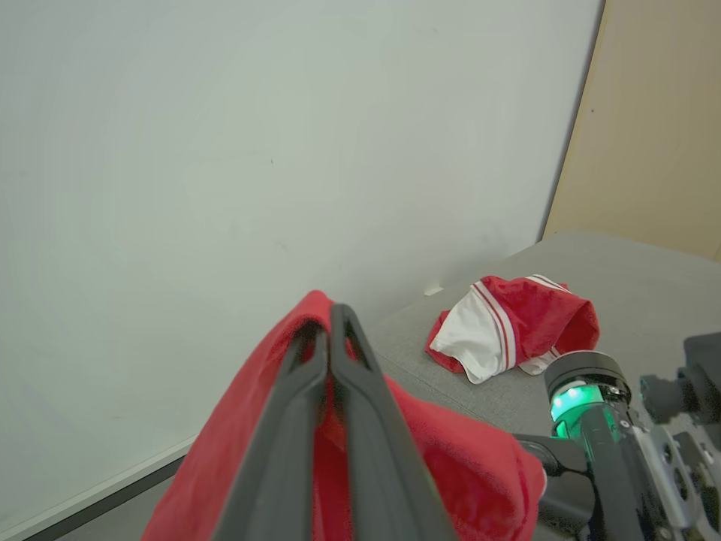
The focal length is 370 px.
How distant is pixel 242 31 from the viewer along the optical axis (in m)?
0.547

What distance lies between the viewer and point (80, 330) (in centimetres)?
49.6

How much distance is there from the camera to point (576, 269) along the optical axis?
2.832 ft

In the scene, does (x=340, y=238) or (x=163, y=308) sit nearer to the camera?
(x=163, y=308)

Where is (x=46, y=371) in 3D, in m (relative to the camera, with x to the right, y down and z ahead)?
(-0.461, 0.148, 0.474)

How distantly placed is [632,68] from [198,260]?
1.590m

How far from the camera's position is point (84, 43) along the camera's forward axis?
0.410 m

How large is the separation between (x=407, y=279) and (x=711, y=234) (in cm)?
108.3

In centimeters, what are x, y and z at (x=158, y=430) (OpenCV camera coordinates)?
(-38.5, 30.7, 64.2)

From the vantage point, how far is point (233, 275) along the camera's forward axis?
0.665 meters

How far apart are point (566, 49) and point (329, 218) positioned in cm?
117.4

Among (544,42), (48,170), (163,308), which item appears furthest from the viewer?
(544,42)

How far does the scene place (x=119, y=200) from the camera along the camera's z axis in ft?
1.605

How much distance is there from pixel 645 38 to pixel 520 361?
55.12 inches

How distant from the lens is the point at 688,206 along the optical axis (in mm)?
1340

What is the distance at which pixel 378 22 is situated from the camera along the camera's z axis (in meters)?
0.731

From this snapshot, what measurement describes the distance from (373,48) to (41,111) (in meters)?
0.588

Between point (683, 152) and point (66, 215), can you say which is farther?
point (683, 152)

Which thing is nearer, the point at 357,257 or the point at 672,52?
the point at 357,257

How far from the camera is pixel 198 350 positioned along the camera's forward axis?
657mm

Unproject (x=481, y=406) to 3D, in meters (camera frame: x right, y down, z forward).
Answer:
(0.165, 0.188, 0.510)

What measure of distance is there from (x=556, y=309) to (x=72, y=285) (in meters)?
0.664

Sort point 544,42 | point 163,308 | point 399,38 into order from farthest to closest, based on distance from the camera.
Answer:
point 544,42, point 399,38, point 163,308
